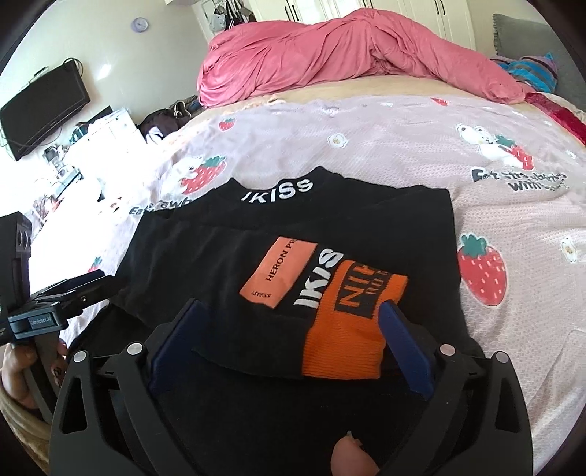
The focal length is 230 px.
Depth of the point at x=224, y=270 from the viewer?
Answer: 8.0 inches.
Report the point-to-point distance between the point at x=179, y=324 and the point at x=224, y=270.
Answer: 4.7 inches.
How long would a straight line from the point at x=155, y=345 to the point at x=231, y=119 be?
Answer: 26.4 inches.
